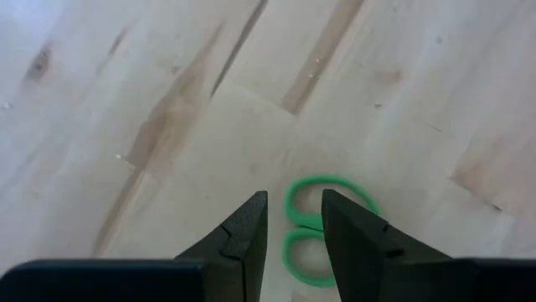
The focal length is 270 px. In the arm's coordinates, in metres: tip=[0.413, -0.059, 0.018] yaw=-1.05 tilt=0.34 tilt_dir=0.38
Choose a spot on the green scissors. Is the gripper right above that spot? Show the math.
Green scissors: pixel (307, 230)
Going straight down, the gripper lands at: (287, 190)
Error right in the picture ≈ 0.011 m
Error up in the picture ≈ -0.020 m
Picture right, in the arm's axes = (cos(yaw), sin(yaw)) = (cos(-1.05), sin(-1.05)) = (0.498, -0.867)
Picture up, in the arm's axes = (-sin(yaw), cos(yaw)) = (0.867, 0.498)
Move = error right · picture right + error up · picture up = 0.011 · (0.498, -0.867) + (-0.020) · (0.867, 0.498) = (-0.012, -0.019) m
New position = tip + move = (0.413, -0.059) + (-0.012, -0.019) = (0.401, -0.078) m
Length of the move = √((-0.012)² + (-0.019)²) = 0.022 m
Lined up (within 0.02 m)? 0.022 ≥ 0.02, so no
